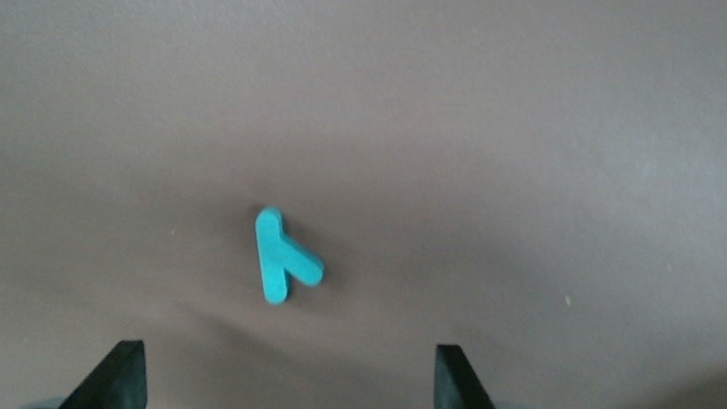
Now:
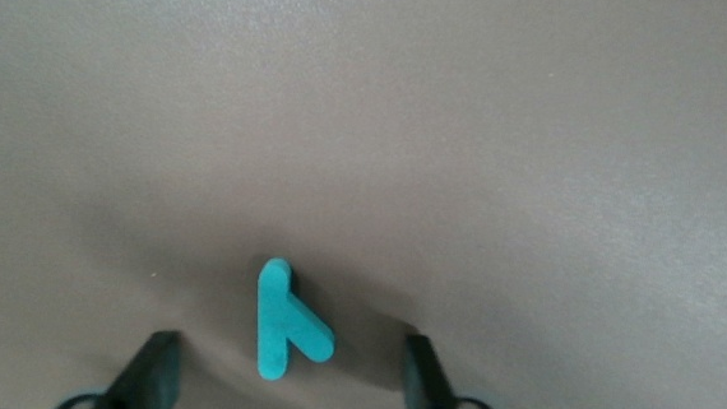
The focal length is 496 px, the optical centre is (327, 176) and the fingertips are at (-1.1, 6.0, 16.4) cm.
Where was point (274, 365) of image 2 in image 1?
[277, 290]
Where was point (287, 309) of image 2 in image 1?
[282, 246]
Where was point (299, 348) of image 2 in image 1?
[294, 276]
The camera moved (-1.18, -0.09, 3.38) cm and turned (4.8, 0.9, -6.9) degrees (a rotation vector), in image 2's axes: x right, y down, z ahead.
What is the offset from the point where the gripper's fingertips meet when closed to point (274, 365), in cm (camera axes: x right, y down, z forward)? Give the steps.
Match in image 1: (277, 290)
Lens distortion: small
Corrected for the turn = (277, 290) rotated by (-4.8, -0.9, 6.9) degrees = (252, 327)
Disparity in y = 327 - 365 = -38 px
Pixels from centre = 327 - 176 = 151 px
Depth = (focal length · move down - pixels from centre · move ahead) / disparity = (496 · (-0.09) - 151 · 3.38) / (-38) = (-44.64 - 510.38) / (-38) = -555.02 / (-38) = 14.6 cm
Right of the camera = (x - centre x) · depth / focal length = (274 - 327) · 14.6 / 496 = -1.6 cm
Down from the camera = (y - centre y) · depth / focal length = (365 - 176) · 14.6 / 496 = 5.6 cm
From the fingertips = (right, down, depth) - fingertips = (-1.6, 5.6, 14.6) - (-1.1, 6.0, 16.4) = (-0.5, -0.4, -1.8) cm
Between the fingers? yes
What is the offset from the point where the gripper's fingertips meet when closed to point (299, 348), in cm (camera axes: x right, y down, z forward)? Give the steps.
Match in image 1: (294, 276)
Lens distortion: small
Corrected for the turn = (294, 276) rotated by (-4.8, -0.9, 6.9) degrees = (271, 315)
Disparity in y = 315 - 348 = -33 px
Pixels from centre = 315 - 176 = 139 px
Depth = (focal length · move down - pixels from centre · move ahead) / disparity = (496 · (-0.09) - 139 · 3.38) / (-33) = (-44.64 - 469.82) / (-33) = -514.46 / (-33) = 15.6 cm
Right of the camera = (x - centre x) · depth / focal length = (299 - 327) · 15.6 / 496 = -0.9 cm
Down from the camera = (y - centre y) · depth / focal length = (348 - 176) · 15.6 / 496 = 5.4 cm
From the fingertips = (right, down, depth) - fingertips = (-0.9, 5.4, 15.6) - (-1.1, 6.0, 16.4) = (0.2, -0.6, -0.8) cm
Between the fingers? yes
